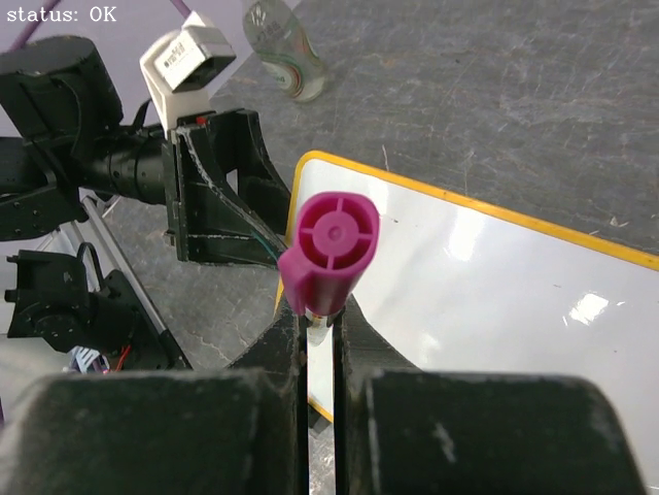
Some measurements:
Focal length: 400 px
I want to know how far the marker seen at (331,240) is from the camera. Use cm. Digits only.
6.7
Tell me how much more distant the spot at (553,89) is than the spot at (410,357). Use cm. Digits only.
13.1
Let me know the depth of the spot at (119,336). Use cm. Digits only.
47.2
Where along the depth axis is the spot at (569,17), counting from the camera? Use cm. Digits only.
43.1
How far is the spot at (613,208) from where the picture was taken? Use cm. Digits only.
33.3
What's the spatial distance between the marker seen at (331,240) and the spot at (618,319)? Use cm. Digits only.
18.8
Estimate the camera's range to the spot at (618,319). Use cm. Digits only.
18.9
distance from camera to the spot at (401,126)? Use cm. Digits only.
46.6
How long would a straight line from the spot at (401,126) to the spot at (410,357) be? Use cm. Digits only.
29.1
